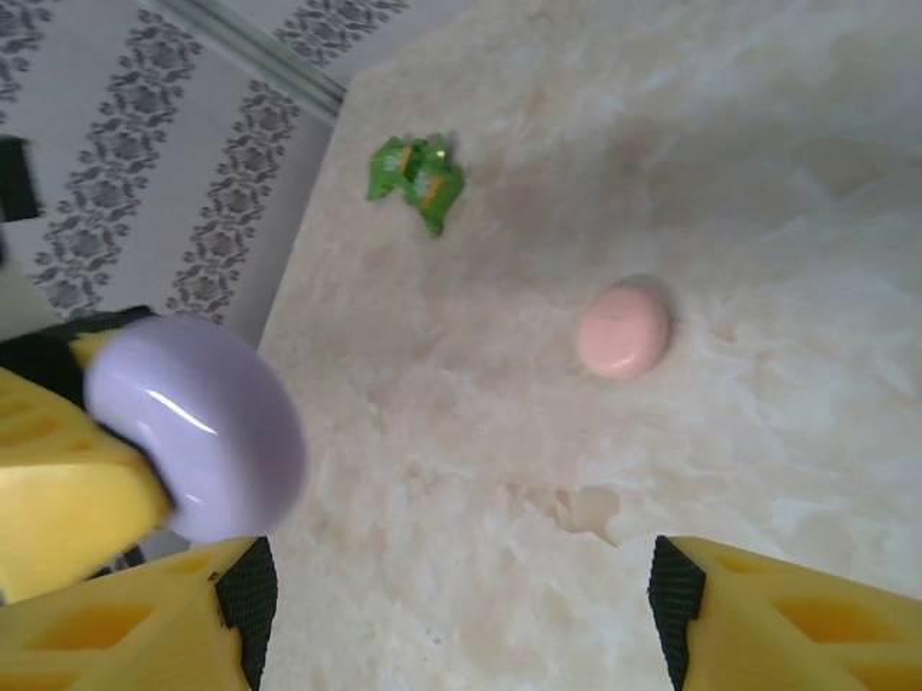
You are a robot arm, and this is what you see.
How far is the green wrapper displaced sideways from the gripper fingers? Answer: Left by 0.038 m
Forward distance along the gripper's axis, fingertips to the green wrapper? Answer: 0.440 m
What's the sideways correction so the jaws line up with the pink case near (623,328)? Answer: Right by 0.080 m
Work out how far the pink case is from the camera's viewpoint. Answer: 0.281 m
